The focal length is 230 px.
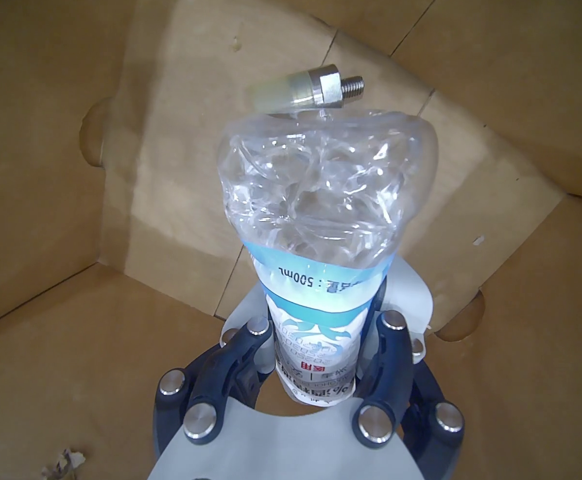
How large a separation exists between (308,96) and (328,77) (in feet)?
0.045

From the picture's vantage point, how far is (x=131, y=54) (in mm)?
138

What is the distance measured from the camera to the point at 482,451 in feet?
0.392

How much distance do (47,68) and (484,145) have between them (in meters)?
0.235

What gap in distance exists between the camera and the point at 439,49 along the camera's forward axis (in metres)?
0.093

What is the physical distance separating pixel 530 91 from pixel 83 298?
285mm

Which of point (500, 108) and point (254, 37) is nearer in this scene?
point (500, 108)

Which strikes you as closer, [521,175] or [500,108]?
[500,108]

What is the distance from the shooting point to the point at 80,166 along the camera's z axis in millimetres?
149

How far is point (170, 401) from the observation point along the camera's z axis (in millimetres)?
67

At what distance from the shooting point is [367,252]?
0.205 feet

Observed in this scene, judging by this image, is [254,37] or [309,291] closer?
[309,291]

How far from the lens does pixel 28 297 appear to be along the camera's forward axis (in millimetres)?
148

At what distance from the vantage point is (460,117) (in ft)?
0.437

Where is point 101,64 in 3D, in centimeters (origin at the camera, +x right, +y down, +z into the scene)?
(-10.7, -9.9, 12.7)

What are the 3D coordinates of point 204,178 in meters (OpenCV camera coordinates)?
(-0.061, -0.041, 0.167)

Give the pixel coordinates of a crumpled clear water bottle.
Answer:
[323, 194]

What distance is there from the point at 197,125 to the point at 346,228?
138 mm
